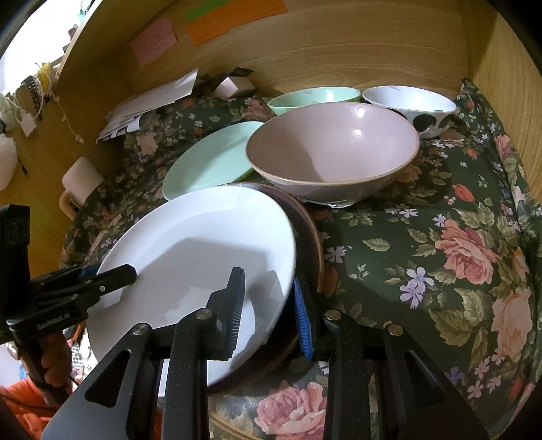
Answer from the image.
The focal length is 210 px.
The distance between the camera and pixel x=372, y=263 comes out to 0.125 metres.
Measured from the camera, pixel x=337, y=260 is 0.137 metres away.
From the lens, pixel x=430, y=219 is about 0.131 metres away.
In the comparison between pixel x=284, y=382 and pixel x=311, y=159, the closer to the camera is pixel x=284, y=382.
The photo places pixel x=220, y=124 at a depth of 0.339 metres.
